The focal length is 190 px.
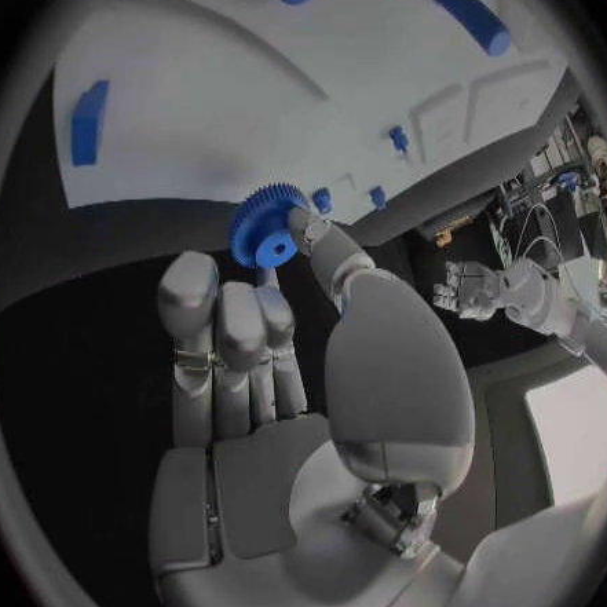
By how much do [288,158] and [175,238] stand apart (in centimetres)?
14.2

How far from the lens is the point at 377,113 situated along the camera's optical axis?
115 millimetres

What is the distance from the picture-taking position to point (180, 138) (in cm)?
8.3

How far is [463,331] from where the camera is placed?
203.8 cm

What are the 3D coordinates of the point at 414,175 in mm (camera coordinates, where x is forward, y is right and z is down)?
(228, 169, -158)

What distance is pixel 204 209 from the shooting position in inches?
6.43

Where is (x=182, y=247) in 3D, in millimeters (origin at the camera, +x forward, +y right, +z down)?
(198, -149, -56)

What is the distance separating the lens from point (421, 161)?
0.20 m

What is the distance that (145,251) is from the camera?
0.16m

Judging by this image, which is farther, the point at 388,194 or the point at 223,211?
the point at 388,194

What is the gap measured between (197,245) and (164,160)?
131 mm

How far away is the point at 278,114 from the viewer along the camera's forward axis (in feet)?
0.32

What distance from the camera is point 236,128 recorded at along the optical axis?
96 millimetres

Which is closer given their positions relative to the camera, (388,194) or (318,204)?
(318,204)

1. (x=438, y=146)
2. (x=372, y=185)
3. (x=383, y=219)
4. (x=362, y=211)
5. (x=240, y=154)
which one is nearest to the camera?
(x=240, y=154)

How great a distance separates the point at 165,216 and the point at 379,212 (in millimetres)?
378

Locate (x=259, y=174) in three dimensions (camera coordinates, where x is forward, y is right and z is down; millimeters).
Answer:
(145, -38, -90)

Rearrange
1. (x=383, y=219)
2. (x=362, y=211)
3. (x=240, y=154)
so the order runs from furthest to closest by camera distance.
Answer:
(x=383, y=219) → (x=362, y=211) → (x=240, y=154)

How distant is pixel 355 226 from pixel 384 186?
15.8cm

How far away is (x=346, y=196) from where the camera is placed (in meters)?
0.24

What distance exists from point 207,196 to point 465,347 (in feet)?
10.25

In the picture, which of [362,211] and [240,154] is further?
[362,211]

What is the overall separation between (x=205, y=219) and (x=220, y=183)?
5.6 cm
